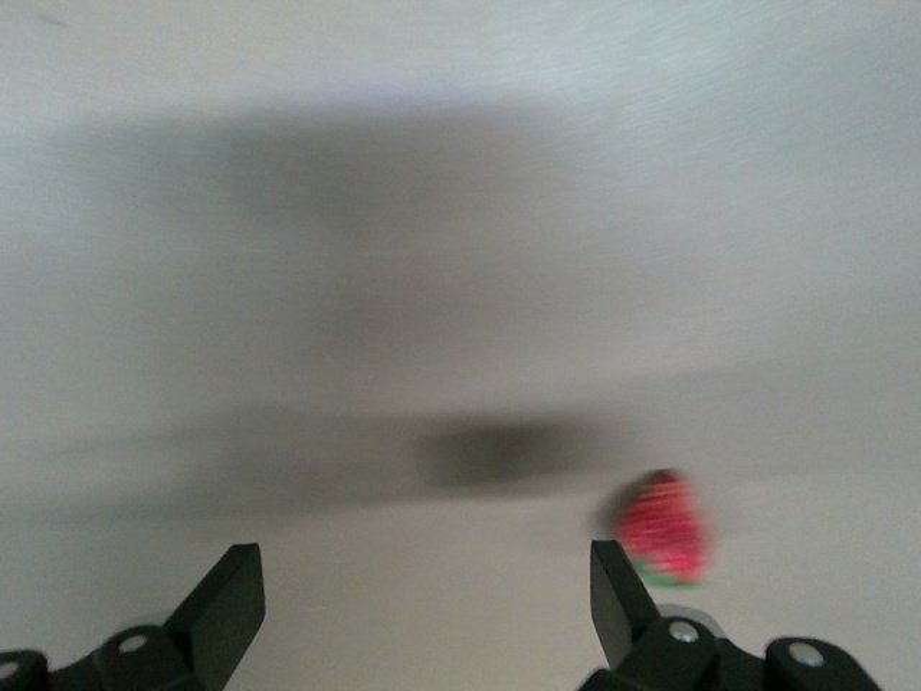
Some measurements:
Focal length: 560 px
<question>From this photo, how wide is the strawberry at (659, 529)? Tell me briefly.</question>
<answer>The width across the strawberry at (659, 529) works out to 2.9 cm.</answer>
